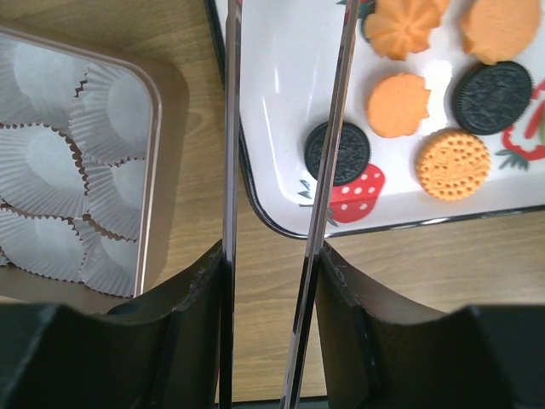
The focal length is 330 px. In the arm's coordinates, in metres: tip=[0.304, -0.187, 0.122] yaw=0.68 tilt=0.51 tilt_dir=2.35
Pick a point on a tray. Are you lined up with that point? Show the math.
Tray: pixel (290, 37)
Going straight down, the gripper lands at: (281, 177)
Error right in the picture ≈ 0.007 m
Error up in the picture ≈ 0.095 m
Picture right, in the arm's axes = (cos(yaw), sin(yaw)) = (cos(0.68), sin(0.68)) = (0.778, 0.629)
Picture up, in the arm's axes = (-sin(yaw), cos(yaw)) = (-0.629, 0.778)
Move = error right × picture right + error up × picture up = 0.007 × (0.778, 0.629) + 0.095 × (-0.629, 0.778) = (-0.054, 0.078) m
Target = tip + move = (0.304, -0.187) + (-0.054, 0.078) = (0.250, -0.109) m
Length of the move = √((-0.054)² + 0.078²) = 0.095 m
Lined up (within 0.02 m)? 0.095 ≥ 0.02, so no
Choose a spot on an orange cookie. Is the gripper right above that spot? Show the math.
Orange cookie: pixel (453, 164)
Going straight down, the gripper lands at: (281, 177)
Error right in the picture ≈ 0.120 m
Error up in the picture ≈ 0.015 m
Picture right, in the arm's axes = (cos(yaw), sin(yaw)) = (cos(0.68), sin(0.68)) = (0.778, 0.629)
Picture up, in the arm's axes = (-sin(yaw), cos(yaw)) = (-0.629, 0.778)
Move = error right × picture right + error up × picture up = 0.120 × (0.778, 0.629) + 0.015 × (-0.629, 0.778) = (0.084, 0.087) m
Target = tip + move = (0.304, -0.187) + (0.084, 0.087) = (0.388, -0.100) m
Length of the move = √(0.084² + 0.087²) = 0.121 m
Lined up (within 0.02 m)? 0.121 ≥ 0.02, so no
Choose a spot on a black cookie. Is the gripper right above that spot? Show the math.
Black cookie: pixel (492, 94)
Going straight down, the gripper lands at: (281, 177)
Error right in the picture ≈ 0.136 m
Error up in the picture ≈ 0.060 m
Picture right, in the arm's axes = (cos(yaw), sin(yaw)) = (cos(0.68), sin(0.68)) = (0.778, 0.629)
Picture up, in the arm's axes = (-sin(yaw), cos(yaw)) = (-0.629, 0.778)
Move = error right × picture right + error up × picture up = 0.136 × (0.778, 0.629) + 0.060 × (-0.629, 0.778) = (0.068, 0.132) m
Target = tip + move = (0.304, -0.187) + (0.068, 0.132) = (0.372, -0.055) m
Length of the move = √(0.068² + 0.132²) = 0.148 m
Lined up (within 0.02 m)? 0.148 ≥ 0.02, so no
